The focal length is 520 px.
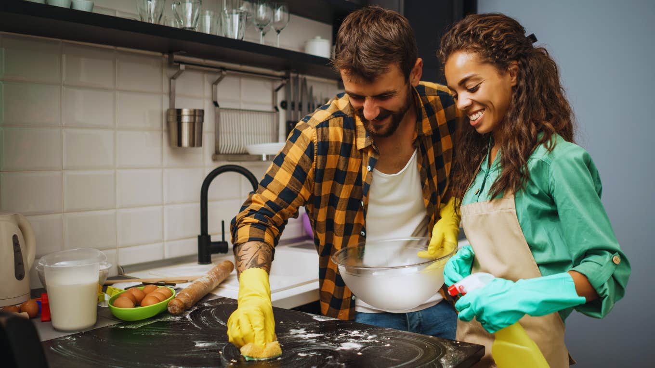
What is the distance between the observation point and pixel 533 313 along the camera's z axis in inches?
38.5

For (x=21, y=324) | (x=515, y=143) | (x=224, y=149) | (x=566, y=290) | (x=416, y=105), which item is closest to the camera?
(x=21, y=324)

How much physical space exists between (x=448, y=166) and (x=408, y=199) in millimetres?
195

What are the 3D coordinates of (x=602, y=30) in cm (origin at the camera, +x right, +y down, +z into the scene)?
(125, -70, 235)

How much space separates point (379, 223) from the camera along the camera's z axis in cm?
160

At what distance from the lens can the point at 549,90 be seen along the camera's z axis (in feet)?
3.96

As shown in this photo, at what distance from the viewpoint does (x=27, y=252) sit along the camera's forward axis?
55.4 inches

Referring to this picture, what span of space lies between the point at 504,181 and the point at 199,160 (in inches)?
48.7

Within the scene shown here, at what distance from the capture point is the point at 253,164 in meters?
2.22

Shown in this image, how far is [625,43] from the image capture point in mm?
2285

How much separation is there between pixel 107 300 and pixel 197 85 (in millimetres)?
905

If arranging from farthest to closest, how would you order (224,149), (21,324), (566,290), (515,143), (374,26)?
(224,149) > (374,26) > (515,143) > (566,290) > (21,324)

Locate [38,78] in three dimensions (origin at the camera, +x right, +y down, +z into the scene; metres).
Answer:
(-0.87, -0.32, 1.57)

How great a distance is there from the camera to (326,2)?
7.14ft

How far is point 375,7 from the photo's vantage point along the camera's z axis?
1.50m

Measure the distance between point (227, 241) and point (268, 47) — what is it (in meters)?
0.76

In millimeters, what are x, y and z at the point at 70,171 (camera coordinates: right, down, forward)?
(-813, -38, 1639)

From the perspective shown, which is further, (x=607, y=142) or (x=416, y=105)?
(x=607, y=142)

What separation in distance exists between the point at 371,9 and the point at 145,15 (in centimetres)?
73

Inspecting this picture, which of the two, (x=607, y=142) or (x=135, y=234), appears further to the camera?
(x=607, y=142)

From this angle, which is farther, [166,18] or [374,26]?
[166,18]

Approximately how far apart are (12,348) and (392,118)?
3.66 ft

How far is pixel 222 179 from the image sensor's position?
2100 mm
